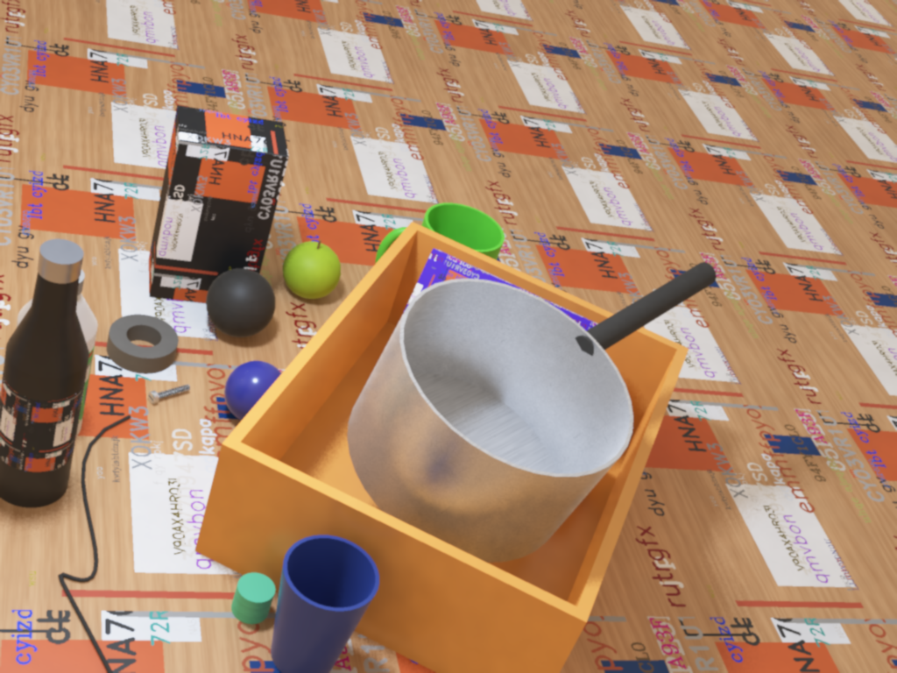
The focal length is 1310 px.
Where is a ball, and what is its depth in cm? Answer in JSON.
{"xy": [240, 302], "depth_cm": 123.1}
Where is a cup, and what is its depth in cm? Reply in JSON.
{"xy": [327, 584], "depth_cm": 99.3}
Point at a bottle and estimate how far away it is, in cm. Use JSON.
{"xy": [44, 384], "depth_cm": 95.9}
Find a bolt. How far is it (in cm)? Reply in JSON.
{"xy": [156, 395], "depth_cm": 116.3}
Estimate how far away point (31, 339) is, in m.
0.947
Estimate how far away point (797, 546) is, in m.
1.273
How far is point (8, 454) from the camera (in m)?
1.005
